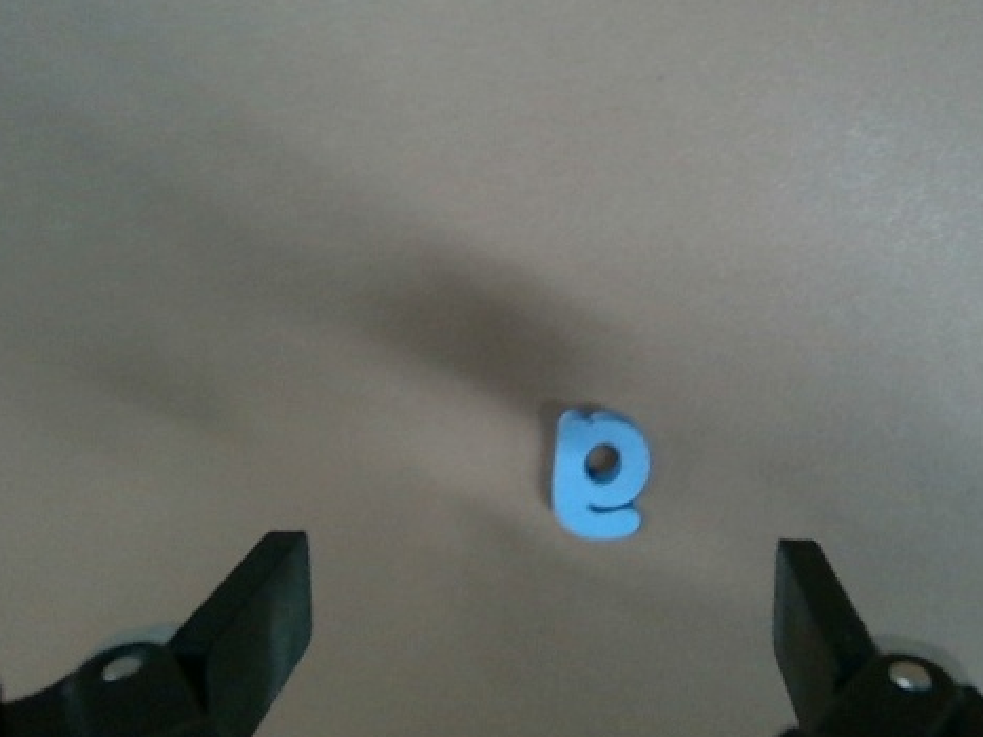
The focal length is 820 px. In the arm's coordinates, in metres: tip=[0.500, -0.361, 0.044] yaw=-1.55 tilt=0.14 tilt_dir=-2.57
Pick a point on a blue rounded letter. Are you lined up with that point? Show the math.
Blue rounded letter: pixel (602, 471)
Where the gripper would land: (541, 468)
Error right in the picture ≈ 0.016 m
Error up in the picture ≈ -0.002 m
Picture right, in the arm's axes = (cos(yaw), sin(yaw)) = (cos(-1.55), sin(-1.55)) = (0.021, -1.000)
Picture up, in the arm's axes = (-sin(yaw), cos(yaw)) = (1.000, 0.021)
Move = error right × picture right + error up × picture up = 0.016 × (0.021, -1.000) + (-0.002) × (1.000, 0.021) = (-0.002, -0.016) m
Goal = tip + move = (0.500, -0.361) + (-0.002, -0.016) = (0.498, -0.377) m
Distance to move = √((-0.002)² + (-0.016)²) = 0.016 m
Lined up (within 0.02 m)? 0.016 < 0.02, so yes
